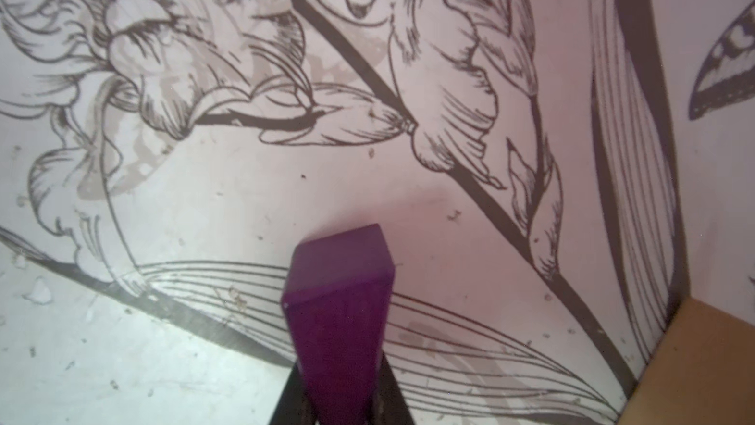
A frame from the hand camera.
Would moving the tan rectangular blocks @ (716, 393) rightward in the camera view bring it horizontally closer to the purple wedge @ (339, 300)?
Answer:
no
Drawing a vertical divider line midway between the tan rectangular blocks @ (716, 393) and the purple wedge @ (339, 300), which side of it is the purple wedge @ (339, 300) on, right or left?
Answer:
left
